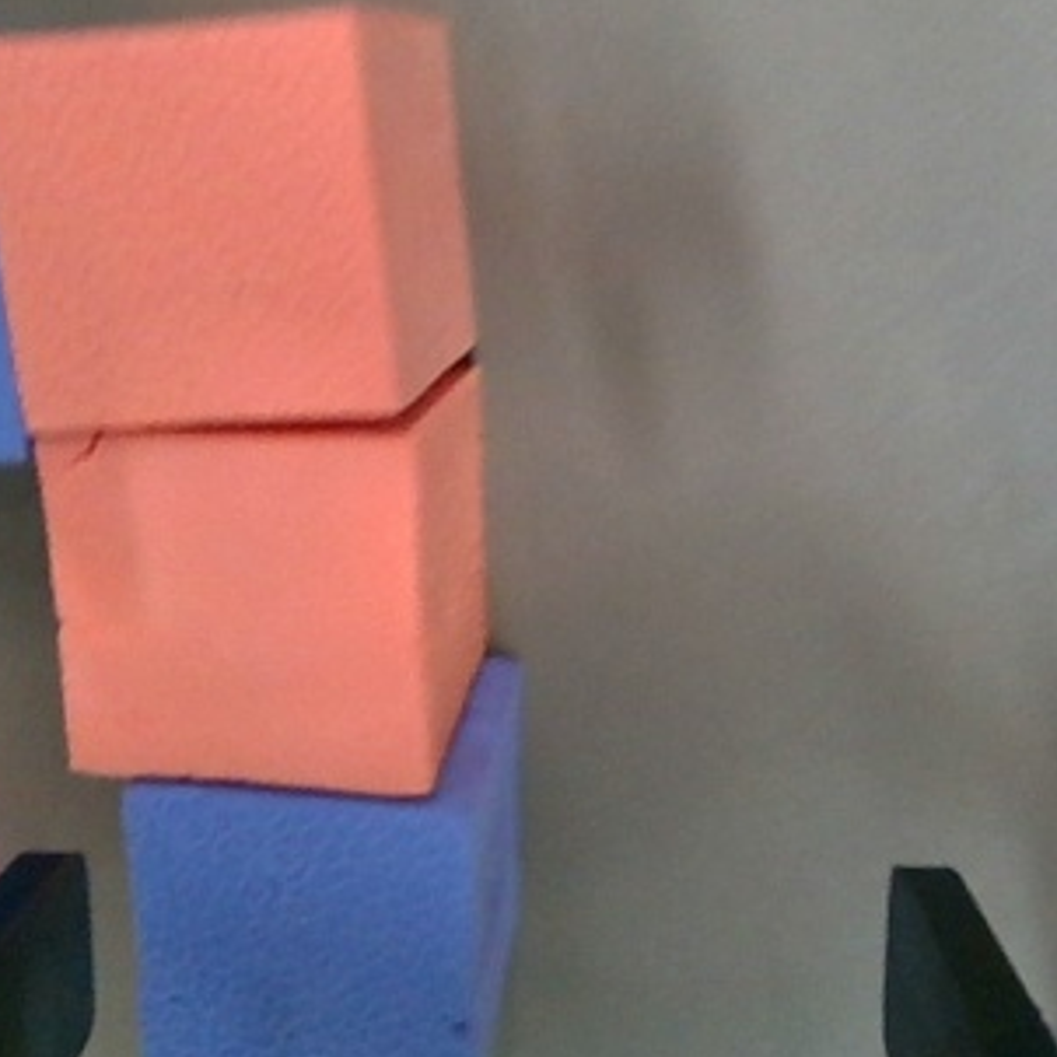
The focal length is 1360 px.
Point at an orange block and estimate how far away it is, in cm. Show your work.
Location: (229, 211)
Edge pixels: (205, 26), (235, 420)
Size in pixels = sqrt((235 - 205)^2 + (420 - 26)^2) = 395 px
Real size ≈ 5.8 cm
Depth = focal length * real size / size in pixels = 1360 * 5.8 / 395 = 20.0 cm
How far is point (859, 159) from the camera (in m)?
0.24
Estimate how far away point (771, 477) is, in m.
0.26
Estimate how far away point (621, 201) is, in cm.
25.0
